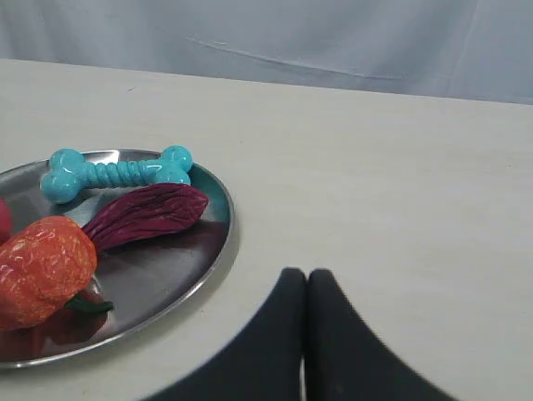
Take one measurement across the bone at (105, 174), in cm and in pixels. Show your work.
Real span ≈ 13.1 cm
Edge pixels: (42, 176), (186, 173)
Apparent span = √((186 - 42)² + (176 - 173)²) = 144 px
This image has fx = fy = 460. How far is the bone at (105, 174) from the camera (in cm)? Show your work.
Depth = focal length × real span / apparent span = 460 × 13.1 / 144 = 41.8 cm
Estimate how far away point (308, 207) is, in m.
0.445
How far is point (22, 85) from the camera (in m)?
0.690
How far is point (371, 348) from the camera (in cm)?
8.0
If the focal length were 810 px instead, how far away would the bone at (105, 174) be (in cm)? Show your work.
Depth = focal length × real span / apparent span = 810 × 13.1 / 144 = 73.7 cm
